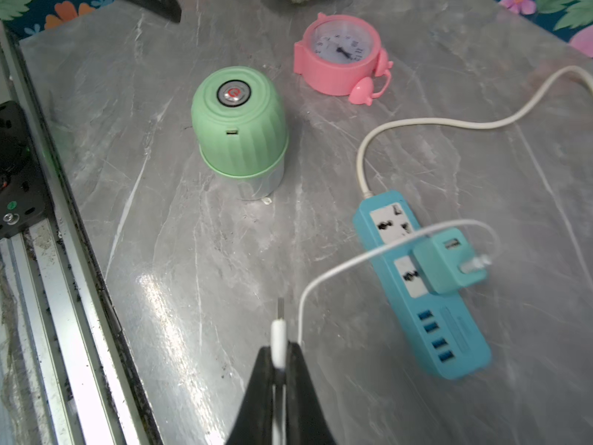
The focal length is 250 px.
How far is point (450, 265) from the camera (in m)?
0.19
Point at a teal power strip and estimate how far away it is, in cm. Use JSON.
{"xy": [452, 351], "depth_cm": 20.5}
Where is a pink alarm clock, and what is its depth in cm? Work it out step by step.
Location: (341, 53)
Opposite edges: (299, 41), (390, 72)
Size in the image = sqrt((390 - 299)^2 + (72 - 41)^2) = 96 px
Physical size: about 13.9 cm
Distance = focal length * physical size / size in the image = 250 * 13.9 / 96 = 36.2 cm
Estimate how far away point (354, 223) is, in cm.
27.4
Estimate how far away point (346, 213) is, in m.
0.29
